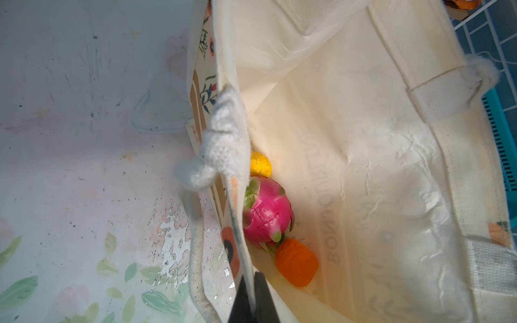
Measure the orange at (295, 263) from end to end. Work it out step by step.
Real size ≈ 5.1 cm
Edges: (284, 277), (308, 248)
Apparent size = √((308 − 284)² + (277 − 248)²) = 38 px
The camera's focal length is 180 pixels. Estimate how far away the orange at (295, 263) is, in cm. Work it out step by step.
Depth = focal length × real size / apparent size = 180 × 5.1 / 38 = 24.2 cm
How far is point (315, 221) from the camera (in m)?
0.277
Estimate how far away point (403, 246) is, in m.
0.198
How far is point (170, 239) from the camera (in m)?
0.307
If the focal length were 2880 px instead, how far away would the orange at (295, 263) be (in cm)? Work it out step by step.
Depth = focal length × real size / apparent size = 2880 × 5.1 / 38 = 386.5 cm
